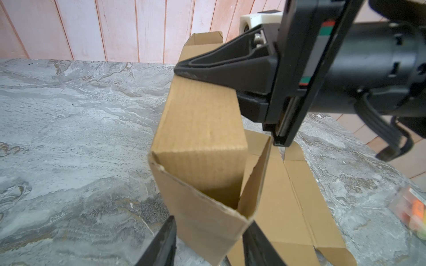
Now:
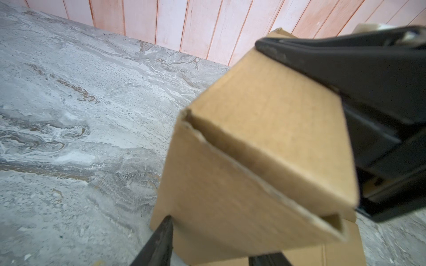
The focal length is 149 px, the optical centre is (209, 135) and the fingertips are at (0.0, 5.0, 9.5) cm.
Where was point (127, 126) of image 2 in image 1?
[75, 164]
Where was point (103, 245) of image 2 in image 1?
out of view
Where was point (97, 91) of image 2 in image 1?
[20, 138]
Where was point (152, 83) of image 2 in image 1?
[87, 106]
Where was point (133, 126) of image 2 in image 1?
[81, 161]
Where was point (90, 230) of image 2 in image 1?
out of view
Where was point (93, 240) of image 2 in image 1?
out of view
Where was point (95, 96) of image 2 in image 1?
[19, 145]
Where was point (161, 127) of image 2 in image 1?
[113, 150]
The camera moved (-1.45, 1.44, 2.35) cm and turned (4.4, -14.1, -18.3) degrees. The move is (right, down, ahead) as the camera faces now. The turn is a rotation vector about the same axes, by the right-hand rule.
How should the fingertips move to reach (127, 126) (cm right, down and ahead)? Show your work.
Same point in image 1: (75, 164)
Lens distortion: small, but non-square pixels can throw off triangulation
Estimated depth ≈ 21.3 cm
Right of the camera = (x − centre x) × depth ÷ focal length = (127 − 209) × 21.3 ÷ 149 = -11.7 cm
Down from the camera = (y − centre y) × depth ÷ focal length = (126 − 135) × 21.3 ÷ 149 = -1.3 cm
From the fingertips = (right, down, depth) − fingertips = (-11.7, -1.3, 21.3) − (0.0, 5.0, 9.5) = (-11.7, -6.3, 11.8) cm
Would closing now pinch that exact spot? no
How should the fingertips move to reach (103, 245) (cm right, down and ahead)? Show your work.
Same point in image 1: out of view, so can't triangulate
Estimated depth ≈ 13.3 cm
Right of the camera ≈ -9.5 cm
Down from the camera ≈ 9.2 cm
From the fingertips = (right, down, depth) − fingertips = (-9.5, 9.2, 13.3) − (0.0, 5.0, 9.5) = (-9.5, 4.2, 3.8) cm
Would closing now pinch that exact spot? no
